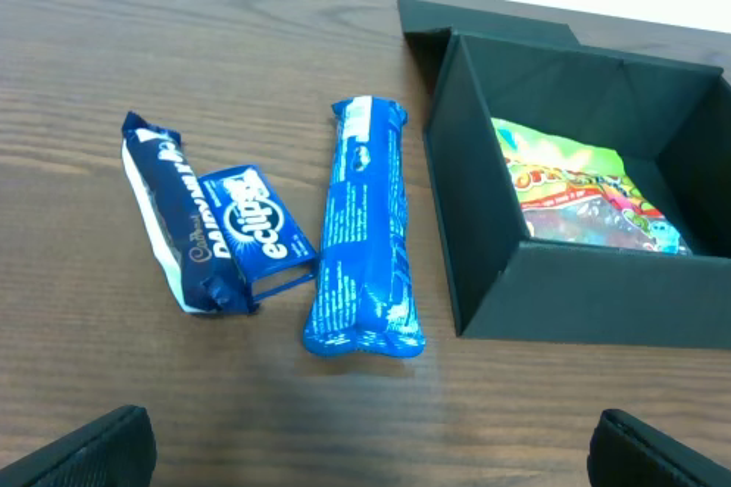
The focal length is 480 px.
1. If this photo were flipped horizontally, would the blue Eclipse pack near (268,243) appear on the left or right side of the gripper?
Right
2. Which side of the gripper, from the camera's view, would an incorrect description put the blue Eclipse pack on, left or right?
Right
